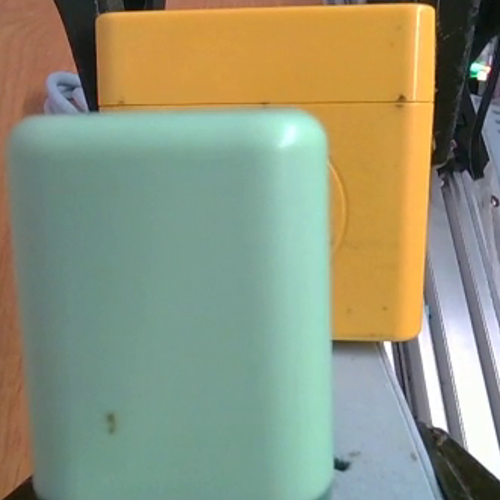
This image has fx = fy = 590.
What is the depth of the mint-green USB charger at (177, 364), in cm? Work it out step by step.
Actual span: about 3.2 cm
Edges: (26, 368), (330, 361)
Span in pixels = sqrt((330 - 26)^2 + (368 - 361)^2) = 304 px
Depth = focal length * actual span / span in pixels = 590 * 3.2 / 304 = 6.2 cm
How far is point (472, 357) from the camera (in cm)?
34.6
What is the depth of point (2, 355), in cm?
27.9
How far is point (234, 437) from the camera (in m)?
0.061
